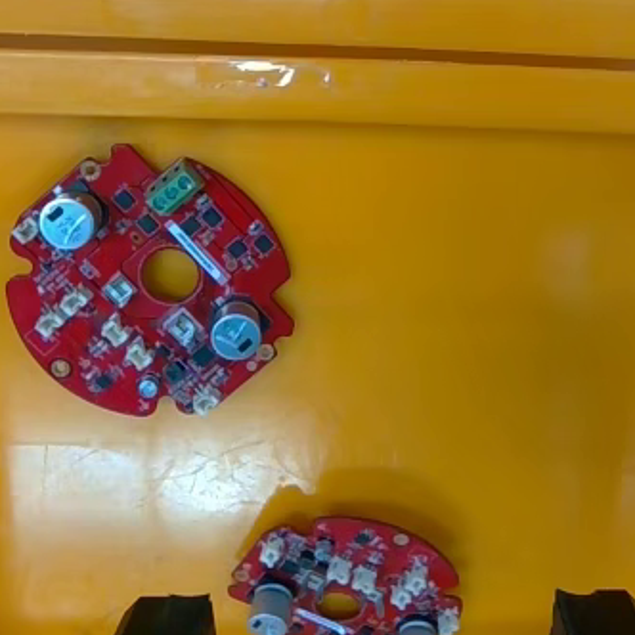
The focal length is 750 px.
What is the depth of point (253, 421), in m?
0.283
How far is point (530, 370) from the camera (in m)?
0.279
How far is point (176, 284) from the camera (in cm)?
25.8
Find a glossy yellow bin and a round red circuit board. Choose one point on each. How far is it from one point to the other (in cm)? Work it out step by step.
Glossy yellow bin: pixel (561, 152), depth ≈ 25.0 cm
Round red circuit board: pixel (96, 322), depth ≈ 25.2 cm
Difference in the image plane ≈ 16.6 cm
Depth difference = 25.2 − 25.0 = 0.2 cm
Straight-line distance = √(difference in the image plane² + depth difference²) = √(16.6² + 0.2²) = 16.6 cm
